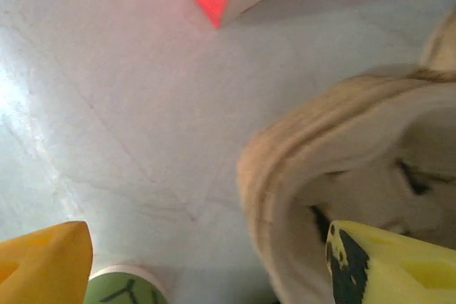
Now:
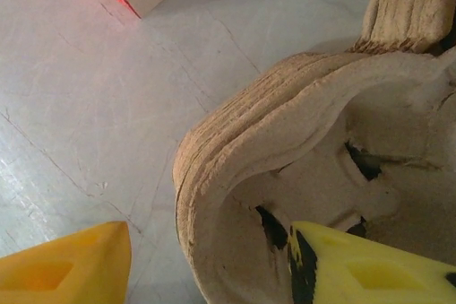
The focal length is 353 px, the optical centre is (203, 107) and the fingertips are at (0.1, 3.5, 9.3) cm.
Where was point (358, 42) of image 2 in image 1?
[418, 69]
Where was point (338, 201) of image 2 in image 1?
[385, 210]
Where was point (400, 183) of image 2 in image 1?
[445, 201]
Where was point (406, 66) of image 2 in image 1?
out of view
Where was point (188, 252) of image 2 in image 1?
[258, 233]
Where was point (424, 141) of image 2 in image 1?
out of view
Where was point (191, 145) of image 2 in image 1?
[261, 145]
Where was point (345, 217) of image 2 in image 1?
[390, 226]
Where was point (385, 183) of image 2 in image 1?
[431, 199]
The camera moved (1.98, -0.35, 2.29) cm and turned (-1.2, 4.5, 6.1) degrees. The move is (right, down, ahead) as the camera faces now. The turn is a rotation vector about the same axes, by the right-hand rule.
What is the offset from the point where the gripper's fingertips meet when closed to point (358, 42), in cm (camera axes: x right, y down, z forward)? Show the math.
Match in image 1: (418, 69)
Lens distortion: small
With the camera's turn undone = (418, 69) rotated by (1.2, -4.5, -6.1) degrees = (377, 43)
Disparity in x = 377 - 358 = 19 px
Pixels from centre = 377 - 203 = 174 px
Depth = (focal length * move right - pixels from centre * move ahead) / disparity = (353 * 1.98 - 174 * 2.29) / 19 = (698.94 - 398.46) / 19 = 300.48 / 19 = 15.8 cm
Right of the camera = (x - centre x) * depth / focal length = (358 - 203) * 15.8 / 353 = 6.9 cm
Down from the camera = (y - centre y) * depth / focal length = (42 - 107) * 15.8 / 353 = -2.9 cm
From the fingertips = (right, down, depth) - fingertips = (6.9, -2.9, 15.8) - (0.1, 3.5, 9.3) = (6.8, -6.4, 6.5) cm
Between the fingers? no
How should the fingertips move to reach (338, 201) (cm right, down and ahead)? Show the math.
Match in image 1: (385, 210)
Lens distortion: small, but there's too little parallax to triangulate reliably
Depth: about 15.0 cm
Right of the camera = (x - centre x) * depth / focal length = (338 - 203) * 15.0 / 353 = 5.7 cm
Down from the camera = (y - centre y) * depth / focal length = (201 - 107) * 15.0 / 353 = 4.0 cm
From the fingertips = (right, down, depth) - fingertips = (5.7, 4.0, 15.0) - (0.1, 3.5, 9.3) = (5.6, 0.5, 5.7) cm
Between the fingers? no
